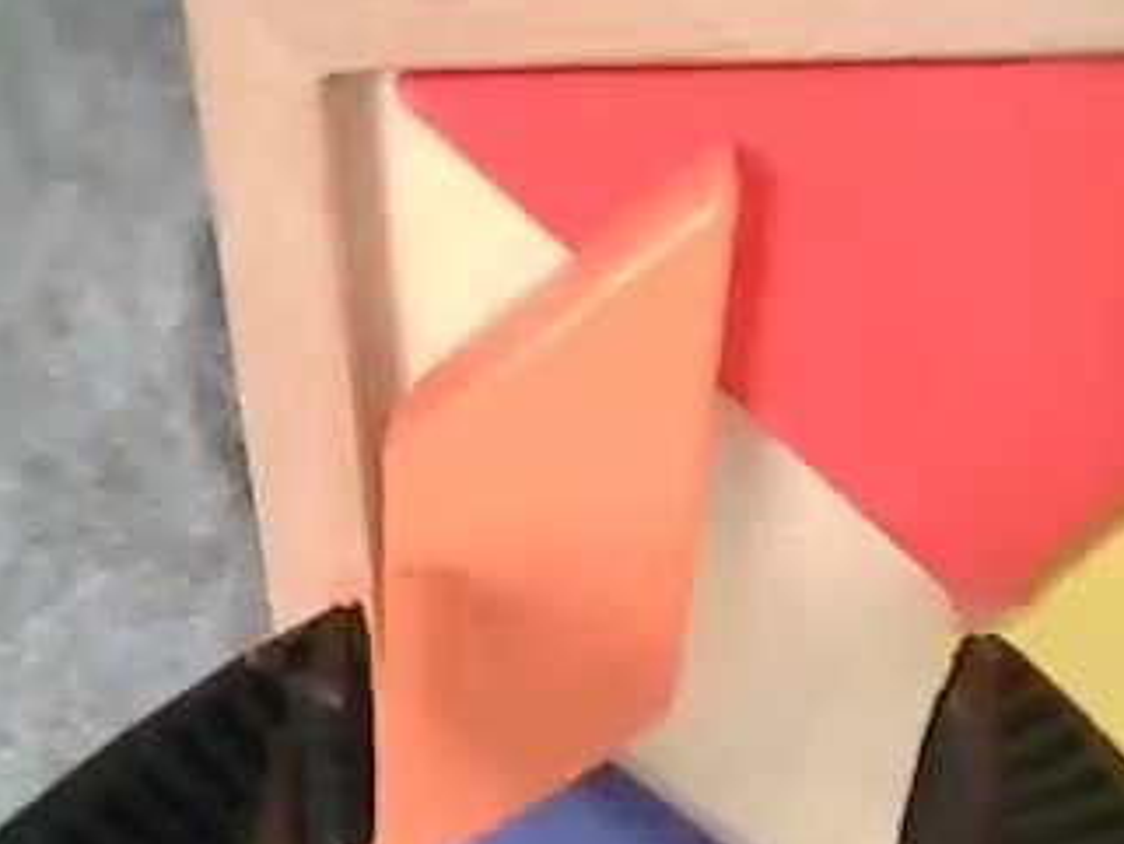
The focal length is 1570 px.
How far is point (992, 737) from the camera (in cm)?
11.2
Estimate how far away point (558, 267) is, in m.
0.133
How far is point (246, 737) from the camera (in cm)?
11.1
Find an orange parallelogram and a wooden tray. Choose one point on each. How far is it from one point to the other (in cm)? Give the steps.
Orange parallelogram: pixel (540, 520), depth ≈ 13.7 cm
Wooden tray: pixel (267, 450), depth ≈ 14.0 cm
Gap across the image ≈ 2.5 cm
Depth gap = 14.0 - 13.7 = 0.3 cm
Distance = sqrt(gap across the image^2 + depth gap^2) = sqrt(2.5^2 + 0.3^2) = 2.5 cm
